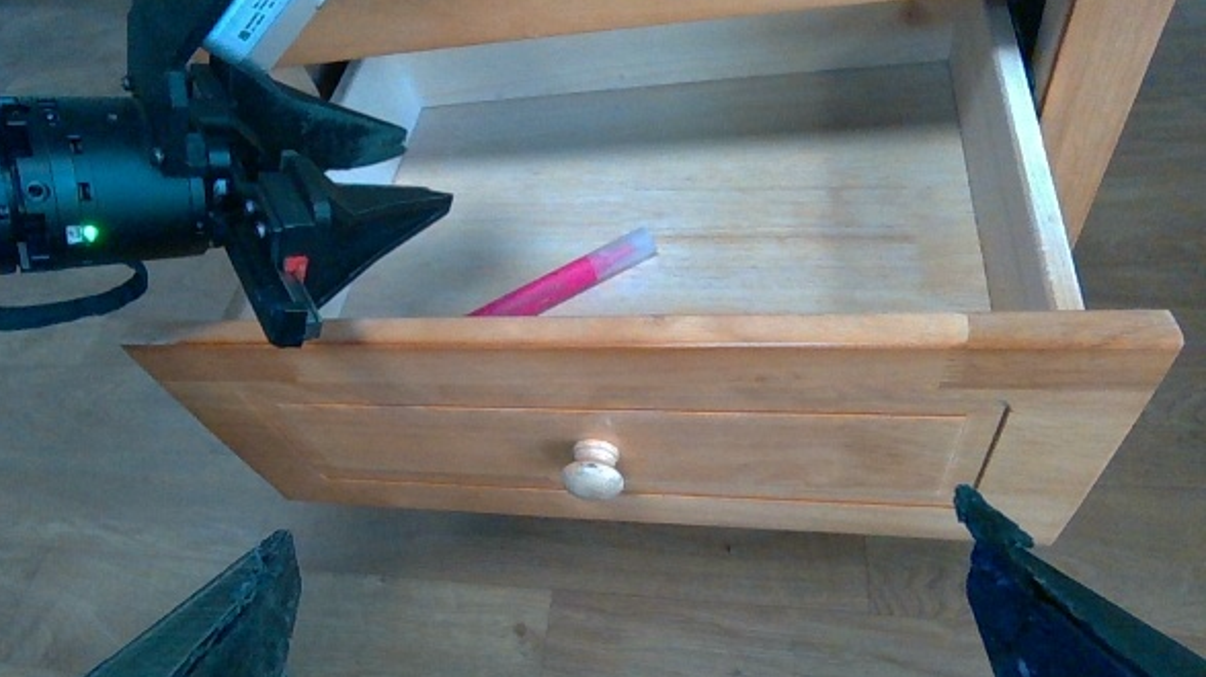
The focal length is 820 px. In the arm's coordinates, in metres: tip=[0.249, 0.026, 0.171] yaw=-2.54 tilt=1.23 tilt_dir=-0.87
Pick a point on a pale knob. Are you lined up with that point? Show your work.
Pale knob: pixel (593, 476)
Where the gripper would land if lowered vertically: below the image
Error right in the image ≈ -0.036 m
Error up in the image ≈ 0.122 m
Image right, in the arm's axes = (cos(yaw), sin(yaw)) = (cos(-2.54), sin(-2.54)) = (-0.824, -0.566)
Image up, in the arm's axes = (-sin(yaw), cos(yaw)) = (0.566, -0.824)
Move = error right × image right + error up × image up = -0.036 × (-0.824, -0.566) + 0.122 × (0.566, -0.824) = (0.099, -0.080) m
Goal = tip + move = (0.249, 0.026) + (0.099, -0.080) = (0.348, -0.054) m
Length of the move = √(0.099² + (-0.080)²) = 0.127 m
Lined up (within 0.02 m)? 0.127 ≥ 0.02, so no
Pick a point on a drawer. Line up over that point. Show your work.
Drawer: pixel (858, 333)
Where the gripper would land if lowered vertically: below the image
Error right in the image ≈ 0.060 m
Error up in the image ≈ 0.123 m
Image right, in the arm's axes = (cos(yaw), sin(yaw)) = (cos(-2.54), sin(-2.54)) = (-0.824, -0.566)
Image up, in the arm's axes = (-sin(yaw), cos(yaw)) = (0.566, -0.824)
Move = error right × image right + error up × image up = 0.060 × (-0.824, -0.566) + 0.123 × (0.566, -0.824) = (0.020, -0.135) m
Goal = tip + move = (0.249, 0.026) + (0.020, -0.135) = (0.269, -0.109) m
Length of the move = √(0.020² + (-0.135)²) = 0.136 m
Lined up before the move (within 0.02 m)? 0.136 ≥ 0.02, so no
